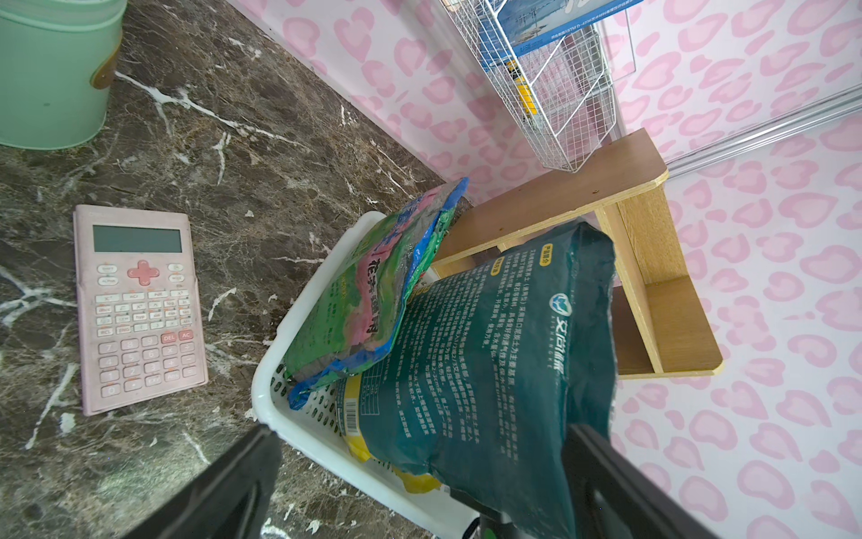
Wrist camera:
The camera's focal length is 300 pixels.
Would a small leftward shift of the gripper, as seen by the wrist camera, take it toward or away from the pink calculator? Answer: Toward
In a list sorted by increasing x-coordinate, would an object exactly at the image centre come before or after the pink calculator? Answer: After
